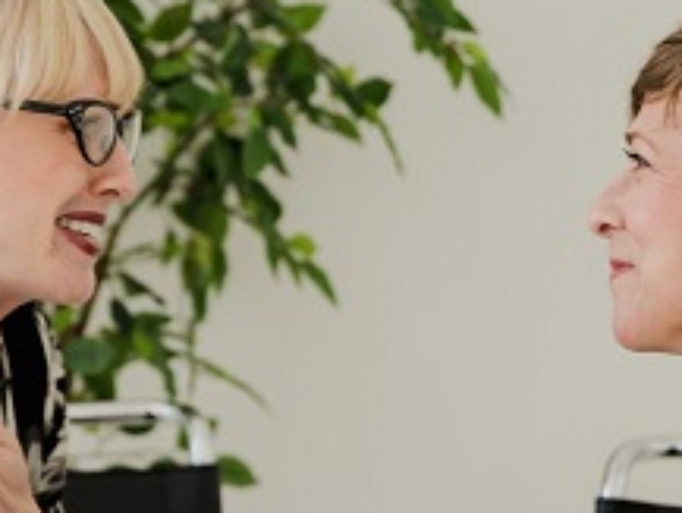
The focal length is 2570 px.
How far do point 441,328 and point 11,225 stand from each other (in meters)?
1.44

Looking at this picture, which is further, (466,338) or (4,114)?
(466,338)

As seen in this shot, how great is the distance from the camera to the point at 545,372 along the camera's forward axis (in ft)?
11.1

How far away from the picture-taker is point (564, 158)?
3320mm

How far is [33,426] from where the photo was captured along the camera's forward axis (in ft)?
7.36

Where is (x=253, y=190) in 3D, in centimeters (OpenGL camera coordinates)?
(-10, 7, -287)

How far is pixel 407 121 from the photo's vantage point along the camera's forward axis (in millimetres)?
3296

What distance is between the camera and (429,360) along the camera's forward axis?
3364mm

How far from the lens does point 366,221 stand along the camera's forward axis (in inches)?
131

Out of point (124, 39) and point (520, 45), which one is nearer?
point (124, 39)

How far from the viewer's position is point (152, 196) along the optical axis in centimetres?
307

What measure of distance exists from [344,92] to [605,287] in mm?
619

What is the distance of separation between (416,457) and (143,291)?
595mm

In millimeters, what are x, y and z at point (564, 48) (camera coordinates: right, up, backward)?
(285, 265, -3300)

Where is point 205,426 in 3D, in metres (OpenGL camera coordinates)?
(-0.14, -0.17, -2.61)

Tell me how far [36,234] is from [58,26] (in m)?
0.16

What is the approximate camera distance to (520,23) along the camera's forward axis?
329cm

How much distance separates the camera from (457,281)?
3.35 metres

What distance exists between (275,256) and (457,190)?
0.45 meters

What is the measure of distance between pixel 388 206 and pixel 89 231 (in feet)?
4.23

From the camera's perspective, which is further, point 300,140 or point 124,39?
point 300,140
